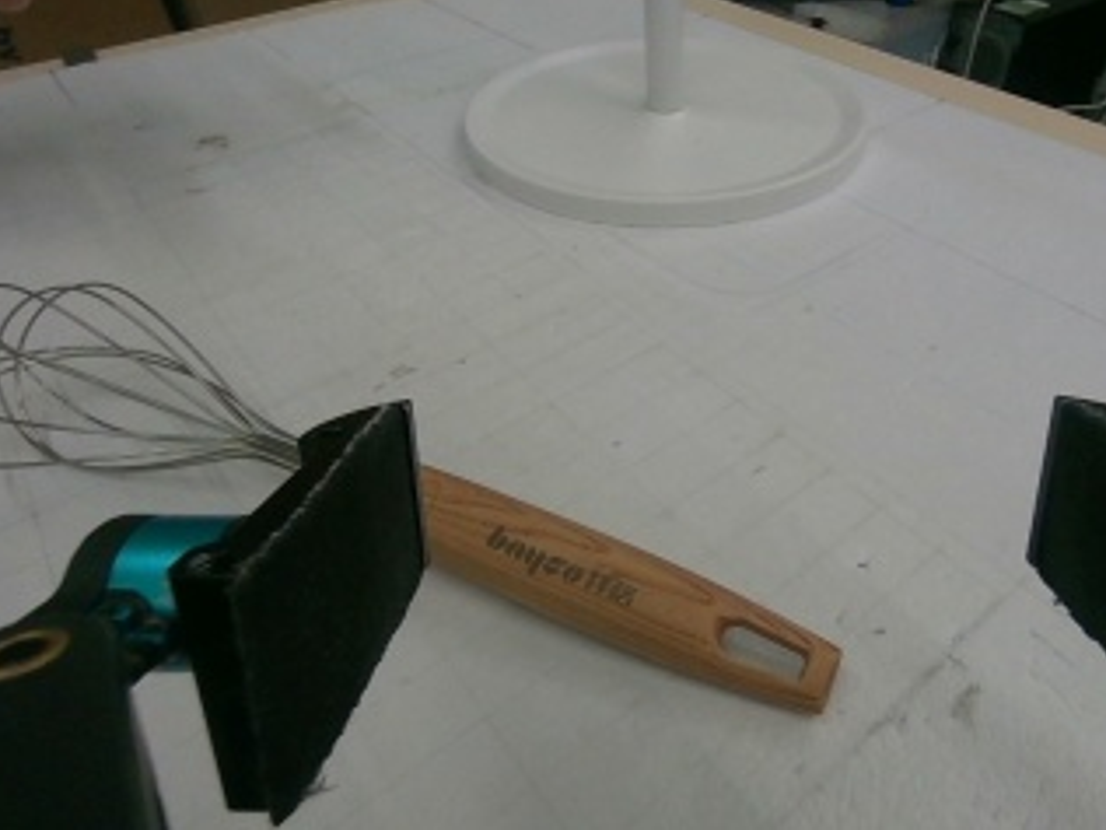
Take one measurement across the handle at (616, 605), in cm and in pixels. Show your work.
Actual size: about 2.2 cm
Opposite edges: (603, 639), (639, 551)
Size in pixels = sqrt((639 - 603)^2 + (639 - 551)^2) = 95 px
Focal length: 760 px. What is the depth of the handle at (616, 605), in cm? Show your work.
Distance = focal length * actual size / size in pixels = 760 * 2.2 / 95 = 17.6 cm
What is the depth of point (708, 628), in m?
0.174
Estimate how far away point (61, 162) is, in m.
0.390
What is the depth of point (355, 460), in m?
0.082
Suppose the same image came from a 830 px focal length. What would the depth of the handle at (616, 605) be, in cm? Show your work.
Distance = focal length * actual size / size in pixels = 830 * 2.2 / 95 = 19.2 cm
